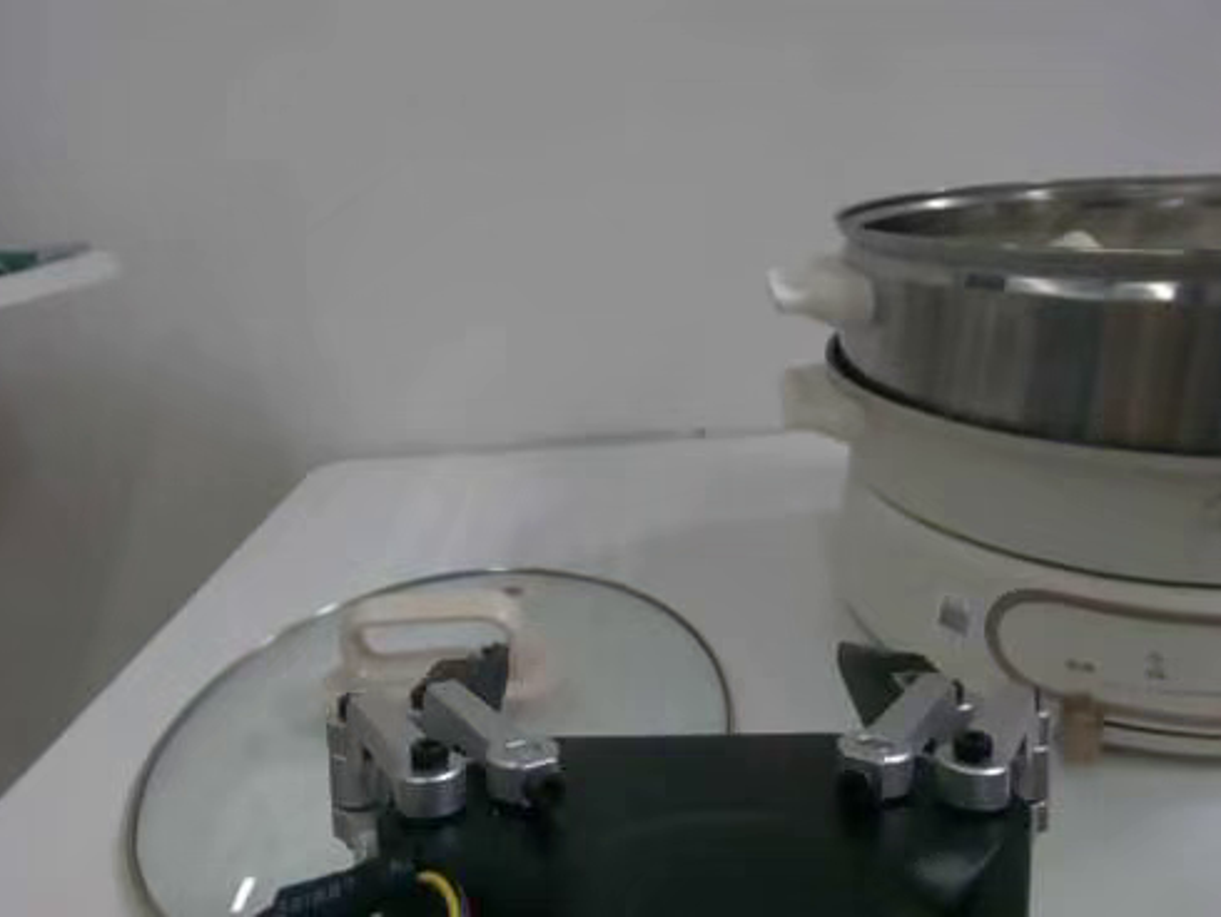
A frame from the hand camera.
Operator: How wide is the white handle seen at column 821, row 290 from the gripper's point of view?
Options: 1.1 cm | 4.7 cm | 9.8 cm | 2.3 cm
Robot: 4.7 cm
